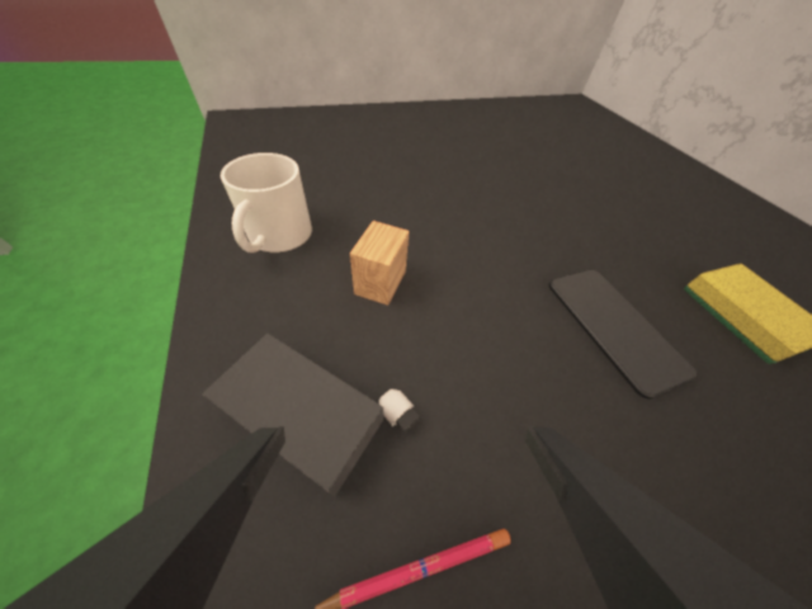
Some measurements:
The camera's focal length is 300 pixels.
From the tips of the fingers, how far forward along the approach axis is the phone?
A) 357 millimetres
B) 198 millimetres
C) 109 millimetres
D) 61 millimetres
B
Tell me the gap between the fingertips and the pencil.
A) 226 millimetres
B) 139 millimetres
B
What's the planar correction from the current tool axis to the mug?
A) 147 millimetres right; 103 millimetres up
B) 147 millimetres right; 103 millimetres down
C) 147 millimetres left; 103 millimetres down
D) 147 millimetres left; 103 millimetres up
D
